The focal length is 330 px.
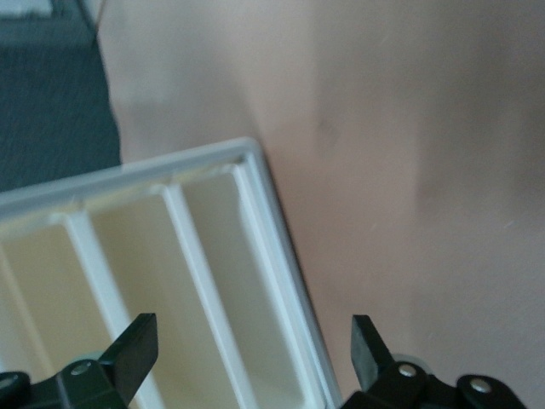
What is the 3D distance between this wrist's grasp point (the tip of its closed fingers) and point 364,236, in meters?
0.12

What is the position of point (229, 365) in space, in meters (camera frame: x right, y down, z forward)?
(-0.036, 0.125, 0.260)

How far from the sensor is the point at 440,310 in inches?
8.28

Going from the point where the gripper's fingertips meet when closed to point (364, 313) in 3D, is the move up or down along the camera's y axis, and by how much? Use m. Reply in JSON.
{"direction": "down", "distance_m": 0.023}

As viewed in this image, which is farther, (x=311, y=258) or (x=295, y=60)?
(x=311, y=258)

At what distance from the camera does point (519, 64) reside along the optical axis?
14.5cm

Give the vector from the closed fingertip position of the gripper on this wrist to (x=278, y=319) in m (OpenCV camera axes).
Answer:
(0.013, 0.047, 0.159)

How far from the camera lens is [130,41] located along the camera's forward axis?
44.9cm

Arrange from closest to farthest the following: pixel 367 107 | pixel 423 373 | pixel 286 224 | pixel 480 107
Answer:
1. pixel 423 373
2. pixel 480 107
3. pixel 367 107
4. pixel 286 224

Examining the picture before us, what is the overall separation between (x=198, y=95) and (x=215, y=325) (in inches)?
9.37

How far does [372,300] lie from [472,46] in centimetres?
17.8

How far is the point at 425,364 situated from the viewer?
0.764 feet

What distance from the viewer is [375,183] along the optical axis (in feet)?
0.72

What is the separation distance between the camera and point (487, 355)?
195mm

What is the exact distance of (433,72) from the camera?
0.566 feet

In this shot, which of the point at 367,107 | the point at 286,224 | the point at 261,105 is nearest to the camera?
the point at 367,107

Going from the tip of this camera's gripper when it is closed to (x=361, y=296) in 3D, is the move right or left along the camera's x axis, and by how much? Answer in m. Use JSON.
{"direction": "right", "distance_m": 0.079}

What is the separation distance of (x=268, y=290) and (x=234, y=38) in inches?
9.04

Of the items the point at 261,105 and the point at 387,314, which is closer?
the point at 387,314

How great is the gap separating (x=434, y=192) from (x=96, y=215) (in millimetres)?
216

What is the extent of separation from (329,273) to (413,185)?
114 millimetres

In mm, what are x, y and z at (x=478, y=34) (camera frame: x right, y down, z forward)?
(95, -81, 153)

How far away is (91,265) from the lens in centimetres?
20.9

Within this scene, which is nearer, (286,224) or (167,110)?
(286,224)

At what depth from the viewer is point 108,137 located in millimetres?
602

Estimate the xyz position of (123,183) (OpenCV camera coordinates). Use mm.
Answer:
(-103, -17, 223)

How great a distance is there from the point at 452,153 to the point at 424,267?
0.245 ft
